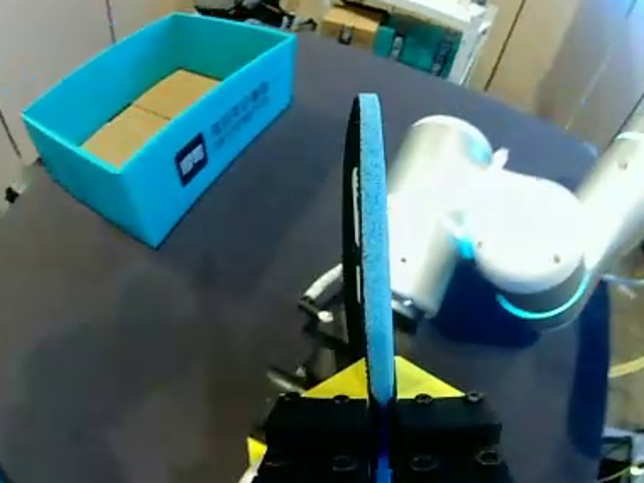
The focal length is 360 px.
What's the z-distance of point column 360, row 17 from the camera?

around 1.513 m

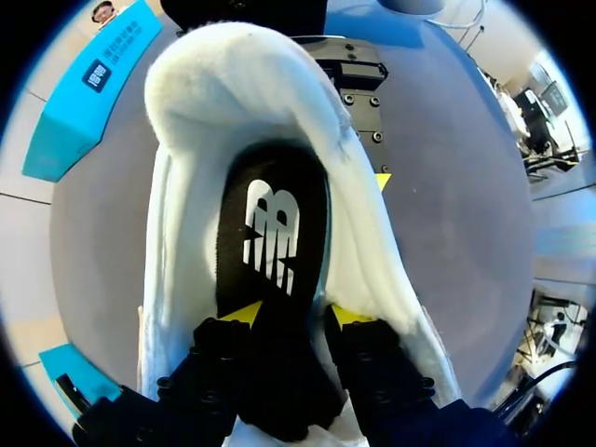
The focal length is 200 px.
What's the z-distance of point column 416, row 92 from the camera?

around 0.140 m

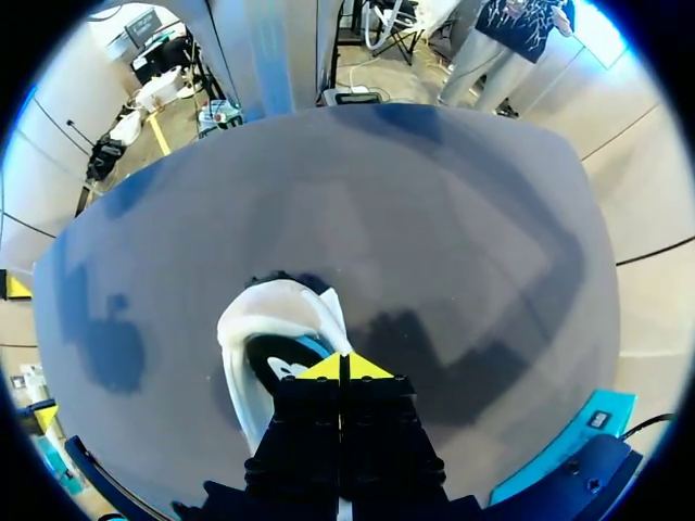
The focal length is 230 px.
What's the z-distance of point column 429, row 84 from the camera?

around 1.328 m

